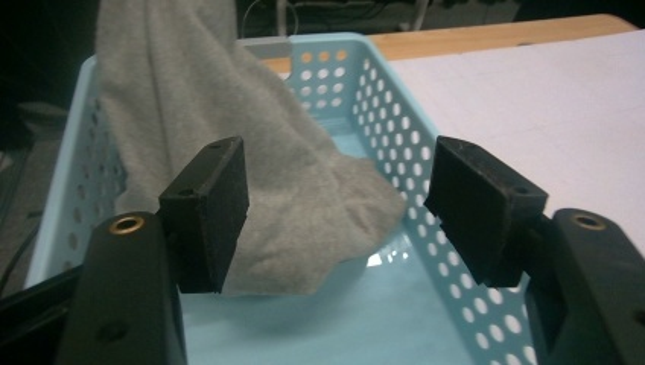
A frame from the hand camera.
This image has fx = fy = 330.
| point [317, 99] depth | 12 in |
| point [537, 29] camera depth | 21 in |
| direct distance point [43, 113]–point [265, 136] | 59 in |
| estimated depth of point [417, 244] | 9 in |
